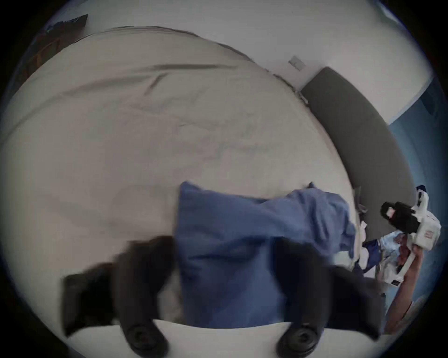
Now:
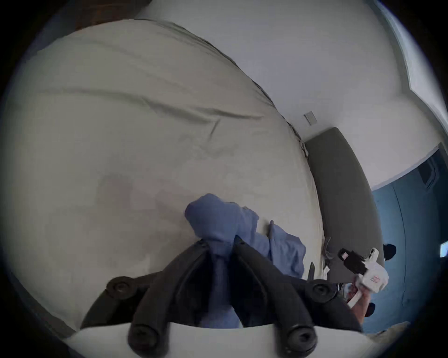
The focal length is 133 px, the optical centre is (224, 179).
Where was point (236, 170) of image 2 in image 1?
[202, 119]
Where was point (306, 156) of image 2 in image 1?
[307, 104]
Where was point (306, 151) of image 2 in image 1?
[305, 99]
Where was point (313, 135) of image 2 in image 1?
[307, 81]
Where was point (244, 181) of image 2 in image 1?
[222, 133]
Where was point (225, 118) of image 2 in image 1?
[177, 70]
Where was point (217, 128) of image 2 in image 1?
[163, 80]
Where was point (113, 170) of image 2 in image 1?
out of view
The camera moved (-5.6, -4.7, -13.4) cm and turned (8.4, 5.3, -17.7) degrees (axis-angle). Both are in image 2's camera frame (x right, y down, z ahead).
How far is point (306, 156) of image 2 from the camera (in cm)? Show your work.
Same point in image 1: (307, 104)
Lens distortion: too large to triangulate
Estimated depth ≈ 124.6 cm
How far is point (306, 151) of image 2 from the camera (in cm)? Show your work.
Same point in image 1: (305, 99)
Lens distortion: too large to triangulate
Estimated depth ≈ 126.7 cm
